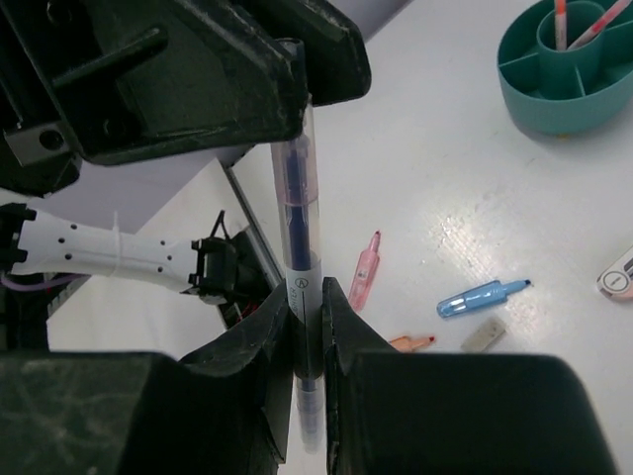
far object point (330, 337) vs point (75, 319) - point (75, 319)
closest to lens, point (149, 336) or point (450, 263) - point (450, 263)
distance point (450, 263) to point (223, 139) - 18.5 in
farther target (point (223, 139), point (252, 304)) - point (252, 304)
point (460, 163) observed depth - 21.4 in
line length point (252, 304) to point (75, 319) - 20.1 in
